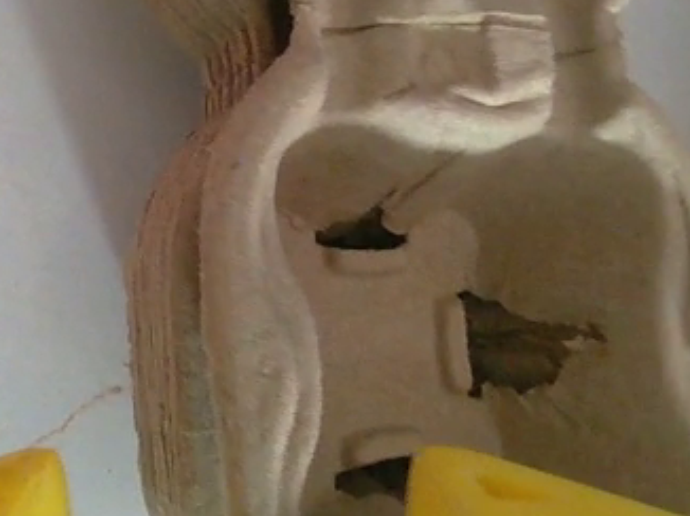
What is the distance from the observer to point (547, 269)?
17.3cm

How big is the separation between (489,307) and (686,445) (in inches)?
1.69

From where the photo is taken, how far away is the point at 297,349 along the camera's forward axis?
0.383ft

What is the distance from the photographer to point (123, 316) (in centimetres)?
19.2

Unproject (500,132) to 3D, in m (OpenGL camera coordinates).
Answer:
(0.027, 0.022, -0.150)

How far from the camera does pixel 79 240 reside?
0.188 m

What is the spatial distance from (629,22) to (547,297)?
0.463 feet

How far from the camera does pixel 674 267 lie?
0.531ft

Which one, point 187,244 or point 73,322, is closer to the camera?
point 187,244

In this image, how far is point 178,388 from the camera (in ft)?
0.413

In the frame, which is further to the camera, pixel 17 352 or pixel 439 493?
pixel 17 352

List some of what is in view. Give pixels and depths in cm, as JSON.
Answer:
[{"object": "pulp carrier", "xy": [477, 204], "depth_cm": 17.0}]

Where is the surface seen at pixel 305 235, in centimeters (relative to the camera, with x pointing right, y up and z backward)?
(-0.8, 0.5, -16.8)

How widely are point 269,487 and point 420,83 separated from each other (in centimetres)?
6.8

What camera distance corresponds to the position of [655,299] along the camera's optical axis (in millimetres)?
162

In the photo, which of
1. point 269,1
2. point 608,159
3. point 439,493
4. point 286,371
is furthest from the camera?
point 608,159

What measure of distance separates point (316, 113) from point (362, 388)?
0.216 ft

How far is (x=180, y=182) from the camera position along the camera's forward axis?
0.132 metres
